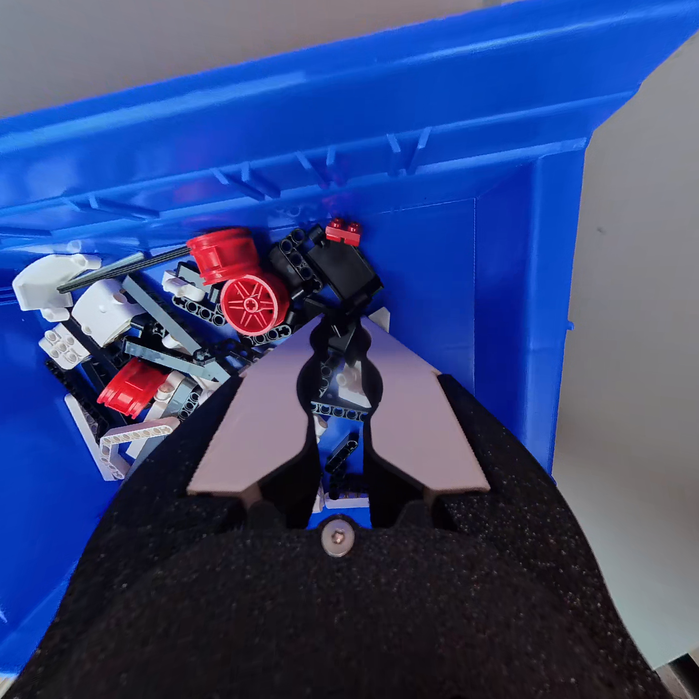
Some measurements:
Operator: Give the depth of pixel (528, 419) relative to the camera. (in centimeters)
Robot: It's roughly 12 centimeters from the lens.
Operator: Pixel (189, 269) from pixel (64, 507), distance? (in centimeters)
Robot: Around 18 centimeters, point to point.
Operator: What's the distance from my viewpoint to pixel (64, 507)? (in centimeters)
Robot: Pixel (64, 507) sits about 19 centimeters away.
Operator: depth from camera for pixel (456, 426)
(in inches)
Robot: Pixel (456, 426) sits about 3 inches away.
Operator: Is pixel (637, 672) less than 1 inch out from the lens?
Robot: No.
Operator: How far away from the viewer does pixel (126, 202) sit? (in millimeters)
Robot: 91 millimeters from the camera.
